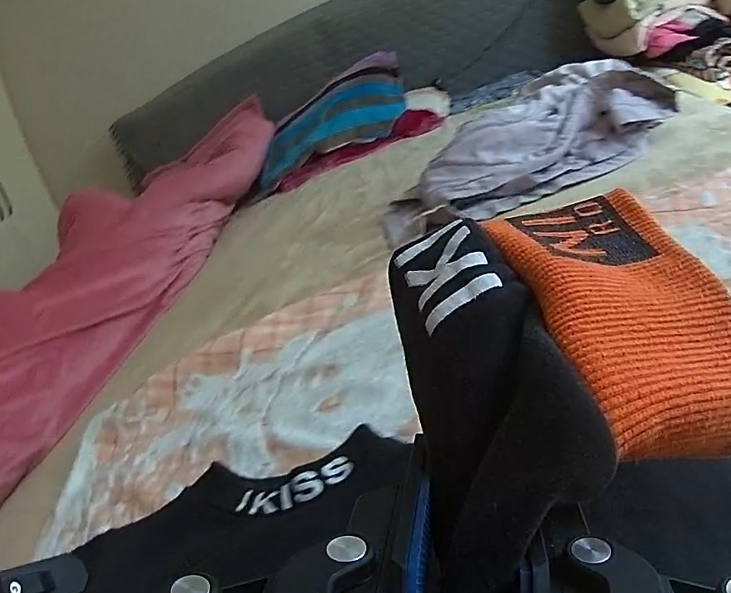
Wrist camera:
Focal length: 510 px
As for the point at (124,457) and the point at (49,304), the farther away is the point at (49,304).
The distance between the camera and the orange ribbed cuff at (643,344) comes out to 0.09 metres.
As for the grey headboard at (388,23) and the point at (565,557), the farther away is the grey headboard at (388,23).
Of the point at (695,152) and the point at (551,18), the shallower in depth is the point at (695,152).
